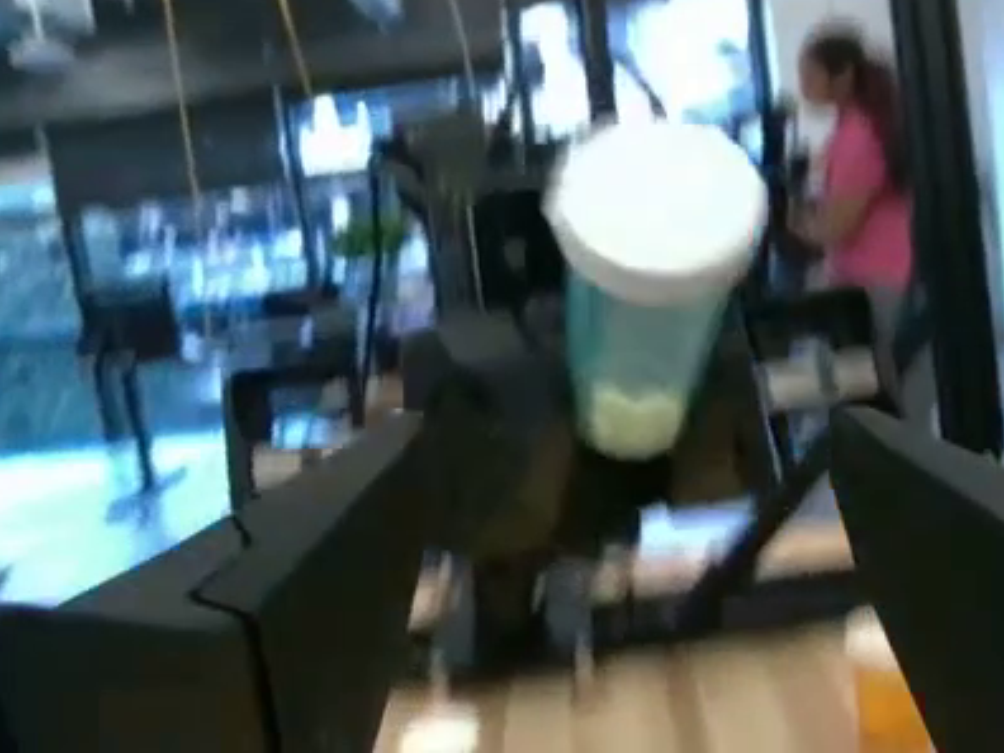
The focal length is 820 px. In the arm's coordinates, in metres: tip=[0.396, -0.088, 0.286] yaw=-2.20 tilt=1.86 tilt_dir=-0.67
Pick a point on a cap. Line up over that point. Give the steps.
Cap: pixel (660, 211)
Where the gripper would land: (629, 447)
Error right in the image ≈ 0.006 m
Error up in the image ≈ -0.012 m (measured in the arm's xy plane; from this camera angle, the point appears above the landing spot)
Image right, in the arm's axes = (cos(yaw), sin(yaw)) = (cos(-2.20), sin(-2.20)) = (-0.589, -0.808)
Image up, in the arm's axes = (-sin(yaw), cos(yaw)) = (0.808, -0.589)
Move = error right × image right + error up × image up = 0.006 × (-0.589, -0.808) + (-0.012) × (0.808, -0.589) = (-0.013, 0.002) m
Target = tip + move = (0.396, -0.088) + (-0.013, 0.002) = (0.383, -0.086) m
Distance to move = √((-0.013)² + 0.002²) = 0.013 m
Lined up before moving (within 0.02 m)? 0.013 < 0.02, so yes
